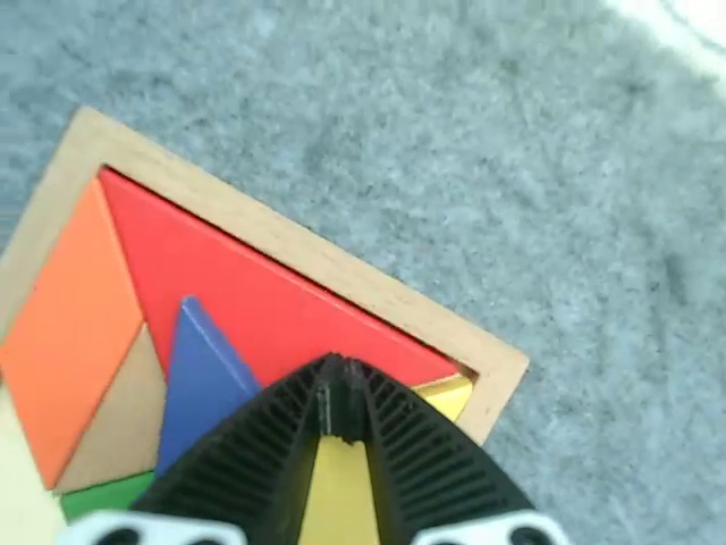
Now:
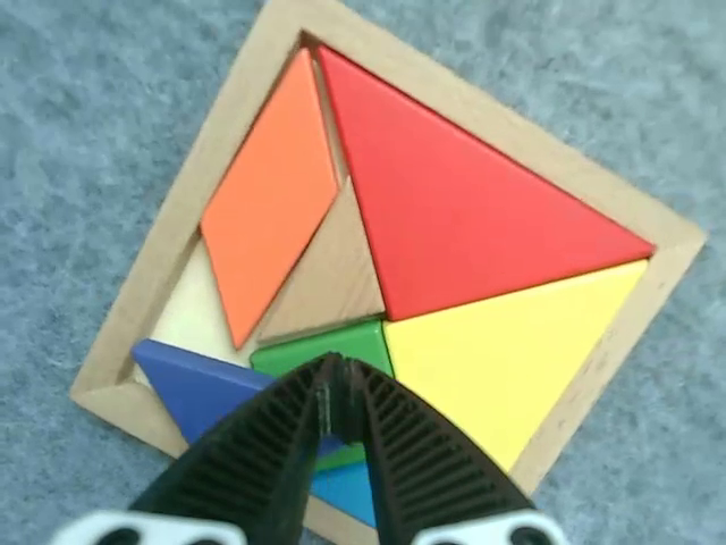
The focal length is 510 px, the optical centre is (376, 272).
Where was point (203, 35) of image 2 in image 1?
[11, 164]
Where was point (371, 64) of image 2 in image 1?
[177, 196]
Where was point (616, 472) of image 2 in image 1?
out of view
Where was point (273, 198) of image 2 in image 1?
[74, 334]
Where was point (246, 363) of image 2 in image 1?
[58, 506]
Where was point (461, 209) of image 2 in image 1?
[277, 341]
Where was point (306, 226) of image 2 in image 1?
[110, 363]
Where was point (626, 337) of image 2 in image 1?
hidden
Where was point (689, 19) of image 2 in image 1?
[504, 147]
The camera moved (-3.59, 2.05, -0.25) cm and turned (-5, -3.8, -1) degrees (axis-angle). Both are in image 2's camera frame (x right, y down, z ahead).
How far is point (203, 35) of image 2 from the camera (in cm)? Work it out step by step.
In image 1: (11, 164)
Lens distortion: small
Corrected for the turn = (11, 164) rotated by (5, 3.8, 1) degrees = (55, 116)
Disparity in x = 55 - 203 = -148 px
Pixels from centre = 55 - 376 = -321 px
Depth = (focal length * move right - pixels from centre * move ahead) / disparity = (510 * (-3.59) - (-321) * (-0.25)) / (-148) = (-1830.9 - 80.25) / (-148) = -1911.15 / (-148) = 12.9 cm
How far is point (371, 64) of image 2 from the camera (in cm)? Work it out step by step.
In image 1: (177, 196)
Lens distortion: small
Corrected for the turn = (177, 196) rotated by (5, 3.8, 1) degrees = (214, 149)
Disparity in x = 214 - 371 = -157 px
Pixels from centre = 214 - 376 = -162 px
Depth = (focal length * move right - pixels from centre * move ahead) / disparity = (510 * (-3.59) - (-162) * (-0.25)) / (-157) = (-1830.9 - 40.5) / (-157) = -1871.4 / (-157) = 11.9 cm
